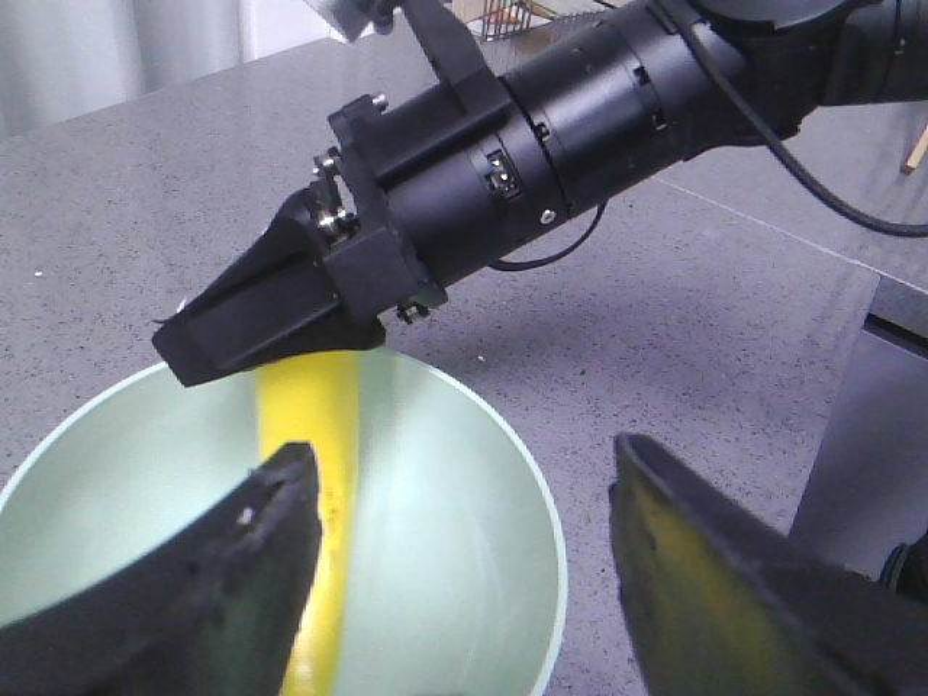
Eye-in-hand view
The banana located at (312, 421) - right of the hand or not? Nope.
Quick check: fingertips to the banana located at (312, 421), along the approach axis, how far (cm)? 16 cm in the pointing direction.
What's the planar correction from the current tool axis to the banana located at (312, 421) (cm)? You'd move 6 cm to the left and 7 cm down.
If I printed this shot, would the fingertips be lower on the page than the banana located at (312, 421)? Yep.
